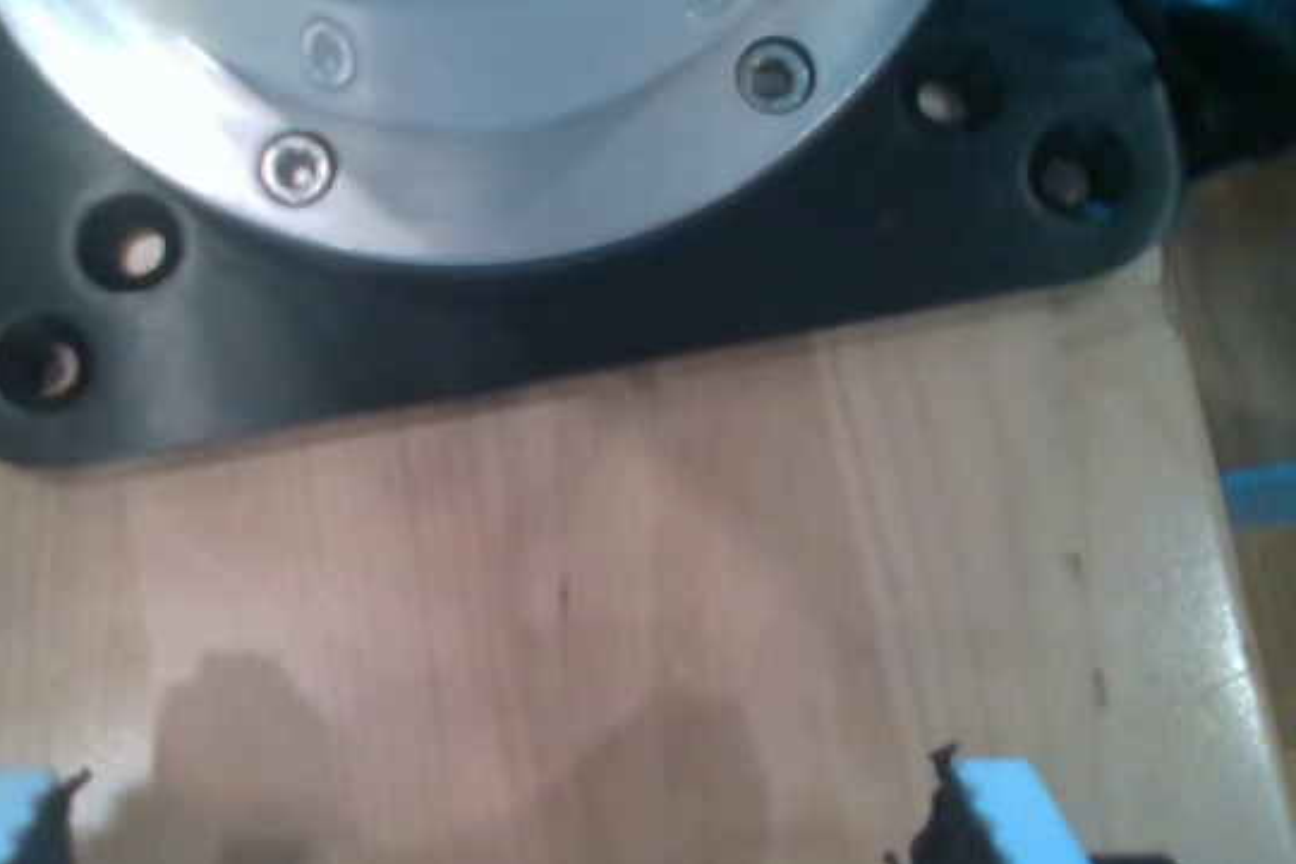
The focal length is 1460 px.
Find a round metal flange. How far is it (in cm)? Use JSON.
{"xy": [511, 22], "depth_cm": 10.8}
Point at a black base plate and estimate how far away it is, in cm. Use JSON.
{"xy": [271, 333], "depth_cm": 17.0}
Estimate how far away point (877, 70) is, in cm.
15.7
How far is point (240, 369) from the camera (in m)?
0.170
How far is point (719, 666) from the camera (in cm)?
16.9
